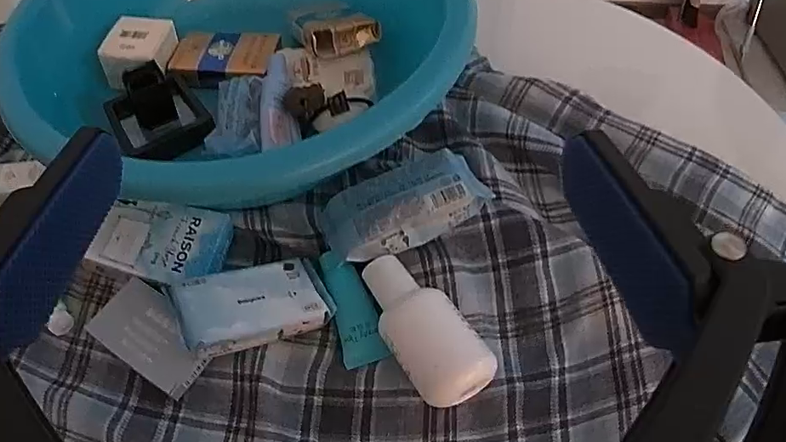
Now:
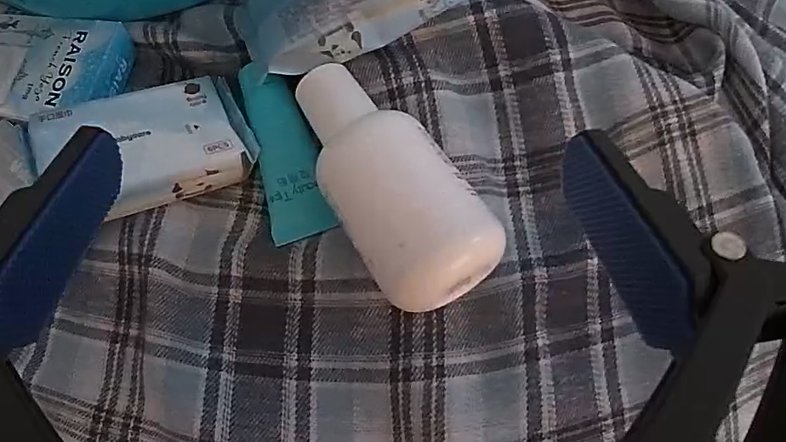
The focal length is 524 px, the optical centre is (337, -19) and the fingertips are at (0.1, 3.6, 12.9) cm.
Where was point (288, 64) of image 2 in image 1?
[359, 255]
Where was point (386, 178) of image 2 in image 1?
[425, 329]
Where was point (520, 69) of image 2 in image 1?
[512, 257]
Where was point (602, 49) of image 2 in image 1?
[570, 243]
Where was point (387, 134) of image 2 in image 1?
[426, 303]
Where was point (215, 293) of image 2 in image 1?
[303, 399]
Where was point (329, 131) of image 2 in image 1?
[387, 300]
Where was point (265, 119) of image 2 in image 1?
[340, 289]
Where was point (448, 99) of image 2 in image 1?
[463, 277]
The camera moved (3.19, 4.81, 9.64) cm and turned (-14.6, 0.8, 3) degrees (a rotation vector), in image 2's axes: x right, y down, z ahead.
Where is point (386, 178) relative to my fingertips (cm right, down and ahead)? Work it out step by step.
In image 1: (425, 329)
Lens distortion: too large to triangulate
Depth by eye ≈ 14.3 cm
Right of the camera ≈ 1.4 cm
Down from the camera ≈ 5.7 cm
From the fingertips = (right, down, depth) - fingertips = (1.4, 5.7, 14.3) - (0.1, 3.6, 12.9) = (1.3, 2.1, 1.4) cm
Would the fingertips close on that exact spot? no
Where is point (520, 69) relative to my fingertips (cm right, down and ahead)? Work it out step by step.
In image 1: (512, 257)
Lens distortion: too large to triangulate
Depth by eye ≈ 18.9 cm
Right of the camera ≈ 7.0 cm
Down from the camera ≈ 3.3 cm
From the fingertips = (right, down, depth) - fingertips = (7.0, 3.3, 18.9) - (0.1, 3.6, 12.9) = (6.9, -0.3, 6.0) cm
Would the fingertips close on that exact spot? no
